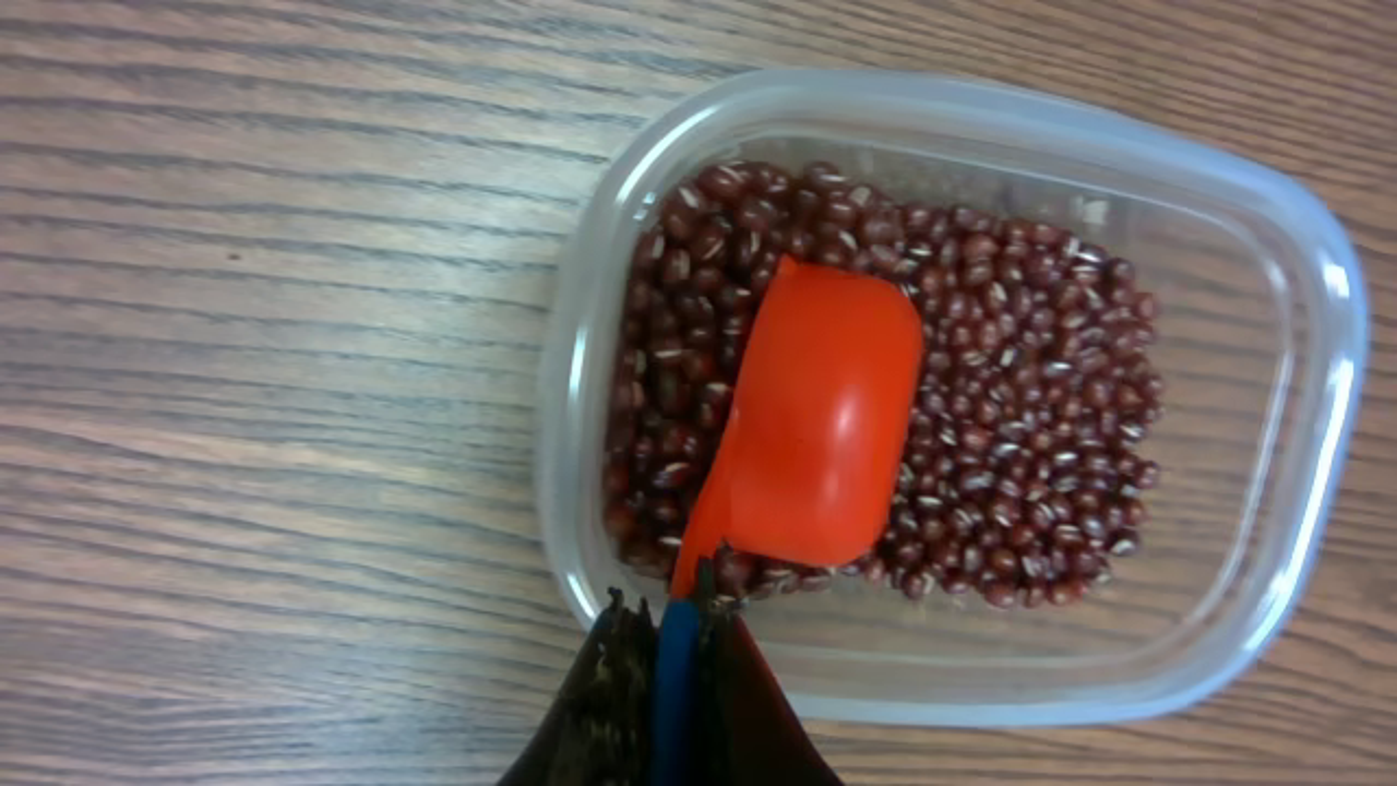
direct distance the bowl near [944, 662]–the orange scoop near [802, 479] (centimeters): 14
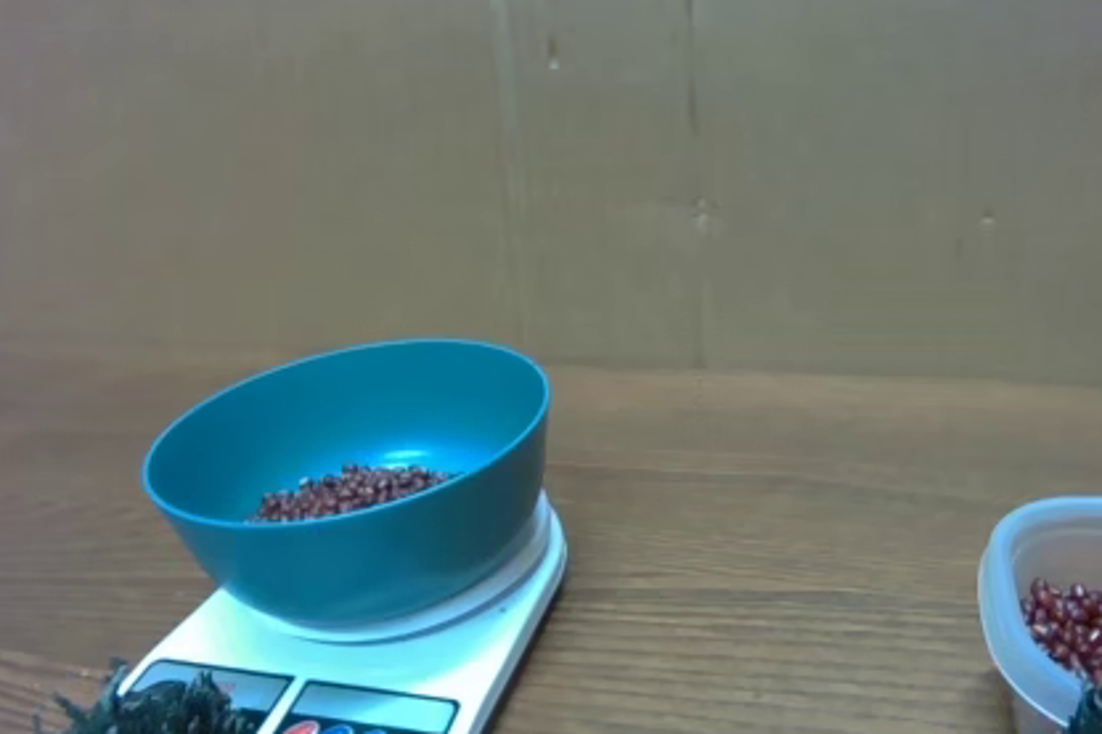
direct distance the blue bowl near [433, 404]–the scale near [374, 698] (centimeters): 16
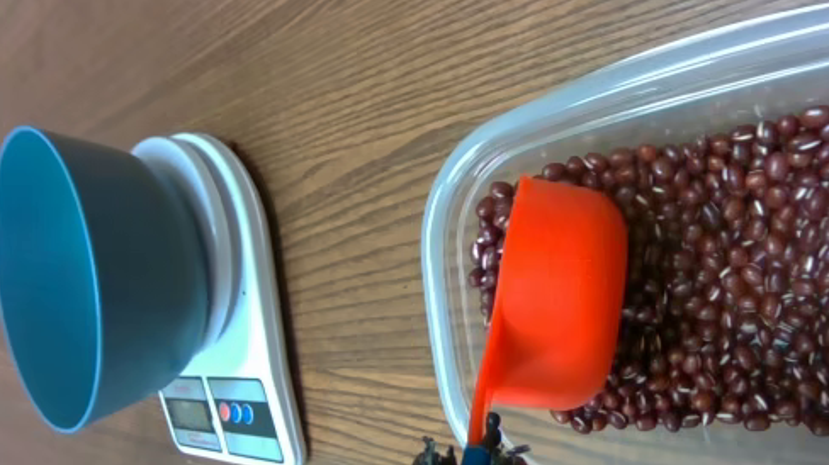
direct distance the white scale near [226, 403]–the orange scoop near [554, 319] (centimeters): 30
